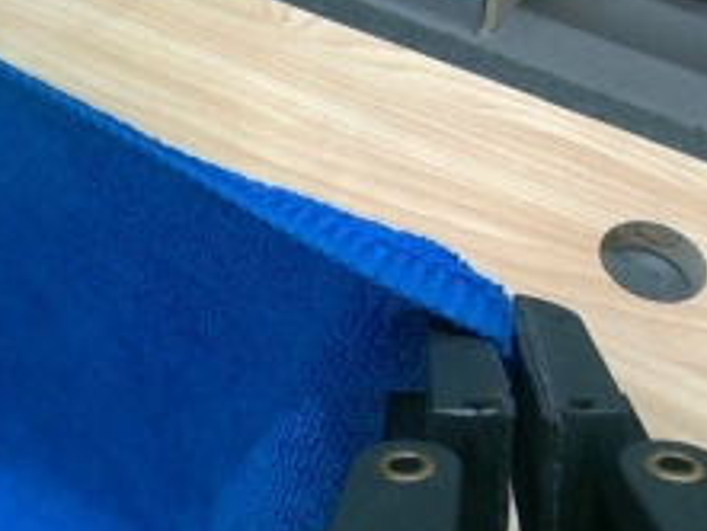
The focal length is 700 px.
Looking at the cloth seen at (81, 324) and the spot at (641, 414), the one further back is the spot at (641, 414).
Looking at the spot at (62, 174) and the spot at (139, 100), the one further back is the spot at (139, 100).
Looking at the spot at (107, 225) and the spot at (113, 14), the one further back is the spot at (113, 14).
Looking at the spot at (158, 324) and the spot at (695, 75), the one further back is the spot at (695, 75).
